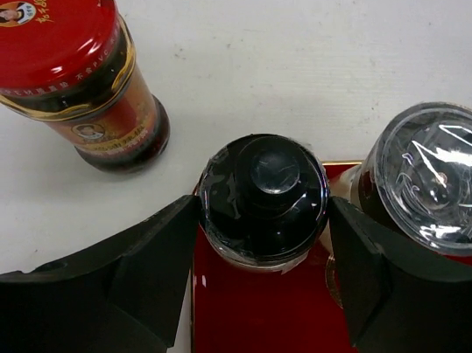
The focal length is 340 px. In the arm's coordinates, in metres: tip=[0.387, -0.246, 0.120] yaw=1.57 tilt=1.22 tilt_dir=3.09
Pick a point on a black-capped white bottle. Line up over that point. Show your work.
Black-capped white bottle: pixel (263, 191)
Going straight down, the gripper lands at: (262, 204)
Offset right in the image ~ -0.005 m
Offset up in the image ~ -0.006 m, after correcting for the viewing angle (in raw pixels, the point is above the landing spot)
Image right, in the arm's axes = (cos(yaw), sin(yaw)) = (cos(1.57), sin(1.57)) = (0.001, 1.000)
Image up, in the arm's axes = (-sin(yaw), cos(yaw)) = (-1.000, 0.001)
Move = offset right * image right + offset up * image up = -0.005 * (0.001, 1.000) + (-0.006) * (-1.000, 0.001) = (0.006, -0.005) m
Goal = tip + move = (0.387, -0.246) + (0.006, -0.005) = (0.393, -0.251) m
Distance to move = sqrt(0.006**2 + (-0.005)**2) = 0.008 m
Lined up to begin with (within 0.02 m)? 0.008 < 0.02, so yes
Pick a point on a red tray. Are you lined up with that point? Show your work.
Red tray: pixel (263, 328)
Going straight down, the gripper lands at: (262, 204)
Offset right in the image ~ 0.012 m
Offset up in the image ~ -0.061 m
Image right, in the arm's axes = (cos(yaw), sin(yaw)) = (cos(1.57), sin(1.57)) = (0.001, 1.000)
Image up, in the arm's axes = (-sin(yaw), cos(yaw)) = (-1.000, 0.001)
Move = offset right * image right + offset up * image up = 0.012 * (0.001, 1.000) + (-0.061) * (-1.000, 0.001) = (0.061, 0.012) m
Goal = tip + move = (0.387, -0.246) + (0.061, 0.012) = (0.448, -0.234) m
Distance to move = sqrt(0.061**2 + 0.012**2) = 0.062 m
Lined up (within 0.02 m)? 0.062 >= 0.02, so no
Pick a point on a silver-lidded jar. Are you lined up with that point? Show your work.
Silver-lidded jar: pixel (443, 176)
Going straight down, the gripper lands at: (262, 204)
Offset right in the image ~ 0.066 m
Offset up in the image ~ 0.006 m
Image right, in the arm's axes = (cos(yaw), sin(yaw)) = (cos(1.57), sin(1.57)) = (0.001, 1.000)
Image up, in the arm's axes = (-sin(yaw), cos(yaw)) = (-1.000, 0.001)
Move = offset right * image right + offset up * image up = 0.066 * (0.001, 1.000) + 0.006 * (-1.000, 0.001) = (-0.006, 0.066) m
Goal = tip + move = (0.387, -0.246) + (-0.006, 0.066) = (0.381, -0.180) m
Distance to move = sqrt((-0.006)**2 + 0.066**2) = 0.066 m
Lined up (within 0.02 m)? 0.066 >= 0.02, so no
